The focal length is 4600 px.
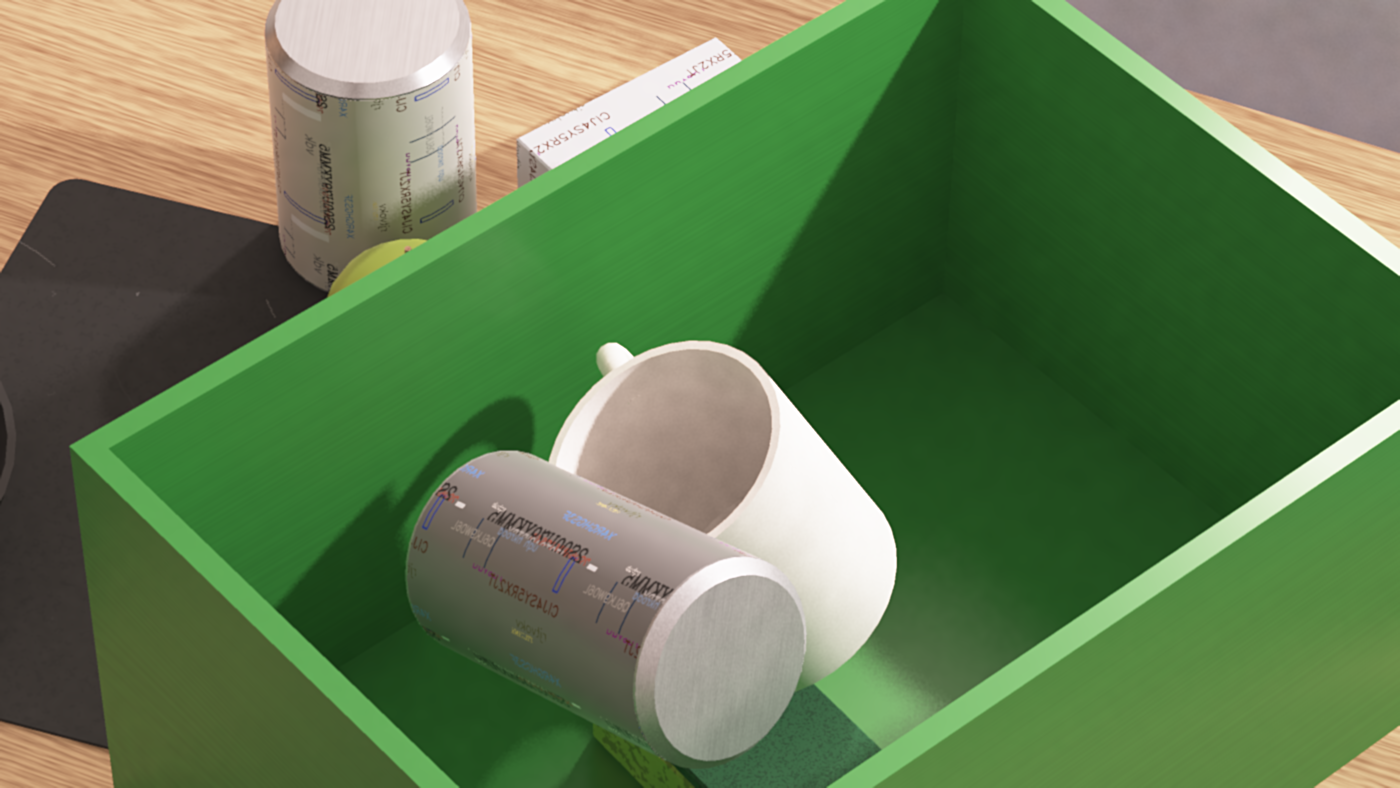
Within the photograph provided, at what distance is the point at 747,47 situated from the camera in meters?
1.807

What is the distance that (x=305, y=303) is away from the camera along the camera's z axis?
170.5cm

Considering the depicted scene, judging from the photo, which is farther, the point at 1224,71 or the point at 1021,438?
the point at 1224,71

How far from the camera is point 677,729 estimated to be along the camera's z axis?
1.355m

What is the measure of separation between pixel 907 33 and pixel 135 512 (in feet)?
1.136

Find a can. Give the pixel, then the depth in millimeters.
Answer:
(607, 608), 1357 millimeters

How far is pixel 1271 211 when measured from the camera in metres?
1.522

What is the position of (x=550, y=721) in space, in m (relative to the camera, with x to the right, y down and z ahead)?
(-0.051, 0.112, 1.568)

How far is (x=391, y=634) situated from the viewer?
1593 millimetres

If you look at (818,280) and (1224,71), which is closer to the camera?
(818,280)

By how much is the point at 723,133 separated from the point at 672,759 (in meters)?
0.275

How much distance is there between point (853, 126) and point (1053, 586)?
17.6cm

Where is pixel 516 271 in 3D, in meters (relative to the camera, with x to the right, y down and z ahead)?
(-0.060, -0.040, 1.518)

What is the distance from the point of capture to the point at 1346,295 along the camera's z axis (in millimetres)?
1512

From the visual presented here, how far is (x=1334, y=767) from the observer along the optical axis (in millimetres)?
1558

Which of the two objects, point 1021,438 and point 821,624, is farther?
point 1021,438

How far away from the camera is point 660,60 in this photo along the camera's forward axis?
5.908ft

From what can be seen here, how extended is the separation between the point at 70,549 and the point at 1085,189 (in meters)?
0.378
